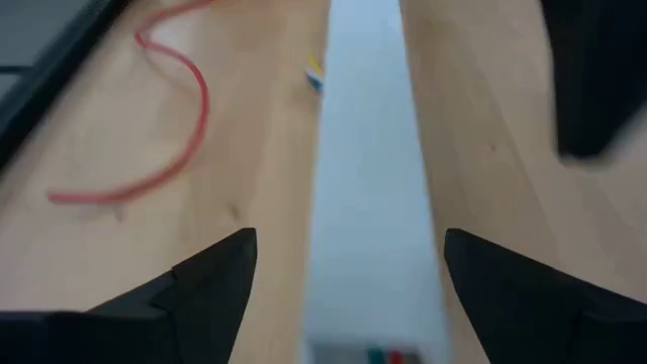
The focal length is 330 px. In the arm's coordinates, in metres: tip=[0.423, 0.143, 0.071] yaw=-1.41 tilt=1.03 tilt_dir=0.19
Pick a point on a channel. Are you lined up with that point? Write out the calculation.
Channel: pixel (369, 202)
Spot straight below the gripper: (354, 275)
Error right in the picture ~ 0.009 m
Error up in the picture ~ 0.034 m
Picture right, in the arm's axes = (cos(yaw), sin(yaw)) = (cos(-1.41), sin(-1.41)) = (0.160, -0.987)
Picture up, in the arm's axes = (-sin(yaw), cos(yaw)) = (0.987, 0.160)
Move = error right * picture right + error up * picture up = 0.009 * (0.160, -0.987) + 0.034 * (0.987, 0.160) = (0.035, -0.003) m
Target = tip + move = (0.423, 0.143) + (0.035, -0.003) = (0.458, 0.140) m
Length of the move = sqrt(0.035**2 + (-0.003)**2) = 0.035 m
Lined up (within 0.02 m)? 0.035 >= 0.02, so no
